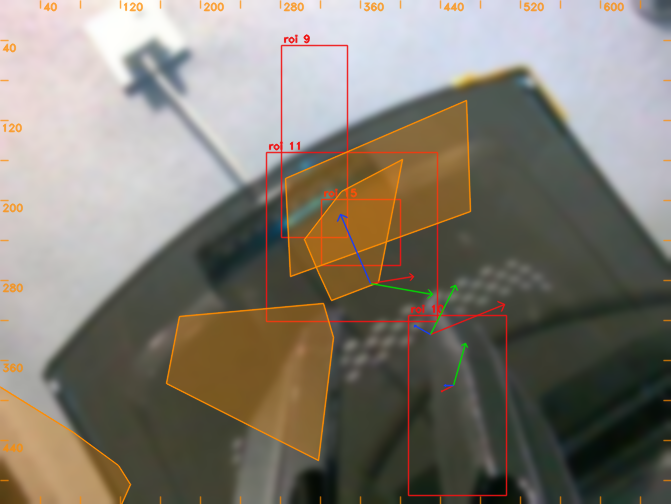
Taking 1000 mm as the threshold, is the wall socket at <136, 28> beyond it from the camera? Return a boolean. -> False
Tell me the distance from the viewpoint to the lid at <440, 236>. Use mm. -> Approx. 371 mm
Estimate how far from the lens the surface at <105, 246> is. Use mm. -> Approx. 569 mm
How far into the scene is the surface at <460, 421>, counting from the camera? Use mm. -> Approx. 82 mm
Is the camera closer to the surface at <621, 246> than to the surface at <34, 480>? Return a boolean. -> True
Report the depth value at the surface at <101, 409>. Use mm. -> Approx. 356 mm
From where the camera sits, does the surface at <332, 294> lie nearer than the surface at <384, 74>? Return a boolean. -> True
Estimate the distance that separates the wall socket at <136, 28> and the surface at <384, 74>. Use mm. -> Approx. 305 mm
